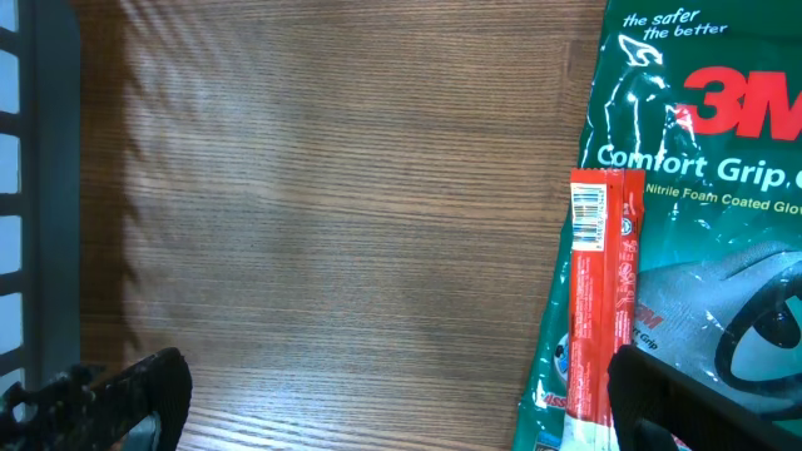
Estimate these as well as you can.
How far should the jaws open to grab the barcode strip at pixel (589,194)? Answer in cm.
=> 1.4 cm
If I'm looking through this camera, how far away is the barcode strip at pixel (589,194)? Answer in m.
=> 0.193 m from the camera.
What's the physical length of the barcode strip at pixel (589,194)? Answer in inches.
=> 1.2 in end to end.
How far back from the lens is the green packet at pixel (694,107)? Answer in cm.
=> The camera is 18.1 cm from the green packet at pixel (694,107).
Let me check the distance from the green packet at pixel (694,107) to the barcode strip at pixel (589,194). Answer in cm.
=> Looks like 5.9 cm.
